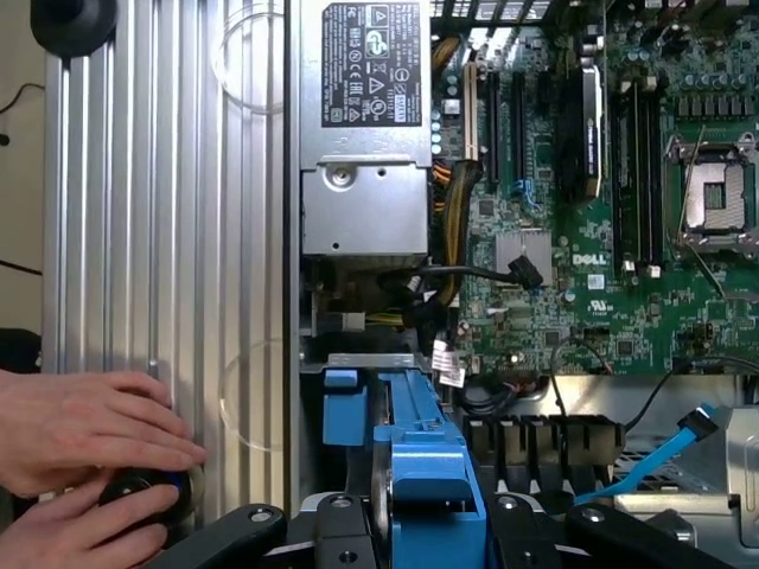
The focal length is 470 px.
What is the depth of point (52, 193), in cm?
41.0
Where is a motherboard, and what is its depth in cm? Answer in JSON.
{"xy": [642, 237], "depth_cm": 36.4}
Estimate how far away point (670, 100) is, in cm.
37.6
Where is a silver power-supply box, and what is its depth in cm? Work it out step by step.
Pixel: (364, 62)
Edges: (301, 129), (430, 127)
Size in the image = √((430 - 301)² + (129 - 127)²) = 129 px
True size ≈ 6.5 cm
Depth = focal length · true size / size in the image = 470 · 6.5 / 129 = 23.7 cm
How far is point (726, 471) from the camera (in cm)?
29.1
